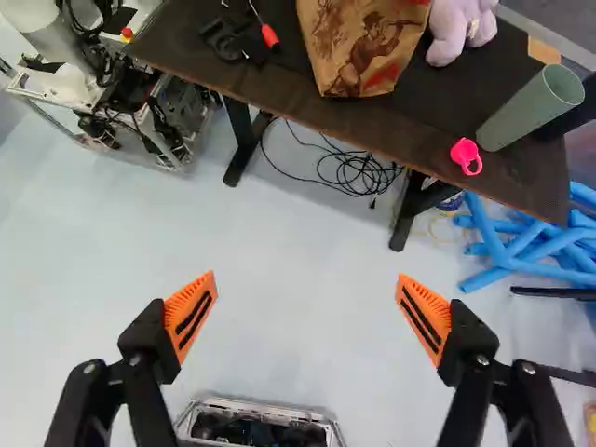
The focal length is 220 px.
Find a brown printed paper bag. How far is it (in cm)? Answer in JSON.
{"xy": [362, 45], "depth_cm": 40.1}
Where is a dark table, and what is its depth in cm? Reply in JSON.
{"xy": [265, 91], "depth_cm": 50.8}
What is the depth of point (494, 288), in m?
1.168
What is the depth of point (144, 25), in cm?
50.3
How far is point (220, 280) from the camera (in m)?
1.013
